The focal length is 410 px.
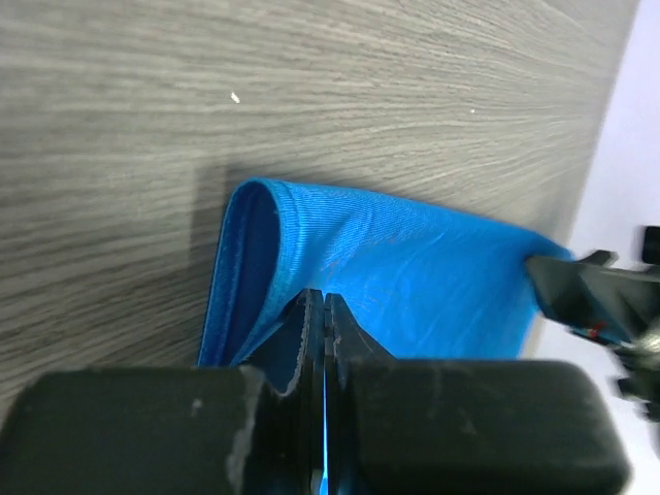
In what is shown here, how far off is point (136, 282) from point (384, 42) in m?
0.115

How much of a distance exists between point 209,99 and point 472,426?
0.313ft

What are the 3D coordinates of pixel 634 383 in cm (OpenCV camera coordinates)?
(29.7, 13.0, 39.2)

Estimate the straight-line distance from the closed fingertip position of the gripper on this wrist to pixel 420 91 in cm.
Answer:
9.7

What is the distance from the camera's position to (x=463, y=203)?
0.242m

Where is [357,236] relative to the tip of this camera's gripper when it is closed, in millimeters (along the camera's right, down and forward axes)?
(13, -23, 5)

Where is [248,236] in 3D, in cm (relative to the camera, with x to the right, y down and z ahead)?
(-2.5, -0.4, 12.0)

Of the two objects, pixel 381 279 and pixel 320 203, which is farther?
pixel 381 279

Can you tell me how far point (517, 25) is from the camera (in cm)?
22.7

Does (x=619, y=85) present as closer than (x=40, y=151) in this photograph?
No

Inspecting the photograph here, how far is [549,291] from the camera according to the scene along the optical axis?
1.305ft

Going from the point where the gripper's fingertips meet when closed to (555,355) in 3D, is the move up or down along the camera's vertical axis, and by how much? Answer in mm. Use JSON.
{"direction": "down", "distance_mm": 161}

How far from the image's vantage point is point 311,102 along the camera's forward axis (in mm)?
126

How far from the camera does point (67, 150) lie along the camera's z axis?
80mm

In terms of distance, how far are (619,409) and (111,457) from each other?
0.814 metres

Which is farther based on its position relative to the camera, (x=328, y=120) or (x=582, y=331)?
(x=582, y=331)

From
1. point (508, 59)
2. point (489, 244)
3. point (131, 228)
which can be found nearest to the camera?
point (131, 228)

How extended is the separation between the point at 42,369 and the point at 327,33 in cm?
11.7

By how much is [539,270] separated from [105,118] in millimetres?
398

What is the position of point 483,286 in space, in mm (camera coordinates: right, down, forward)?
(119, 28, 315)

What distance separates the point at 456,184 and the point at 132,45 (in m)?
0.181

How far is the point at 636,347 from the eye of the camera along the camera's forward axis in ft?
1.119

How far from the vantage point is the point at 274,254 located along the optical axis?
122 mm

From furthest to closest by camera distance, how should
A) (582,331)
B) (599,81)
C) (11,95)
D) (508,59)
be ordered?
(599,81)
(582,331)
(508,59)
(11,95)

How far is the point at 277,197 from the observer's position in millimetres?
115

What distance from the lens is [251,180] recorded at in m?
0.112

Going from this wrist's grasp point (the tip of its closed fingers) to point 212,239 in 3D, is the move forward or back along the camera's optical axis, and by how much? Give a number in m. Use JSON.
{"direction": "back", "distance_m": 0.036}
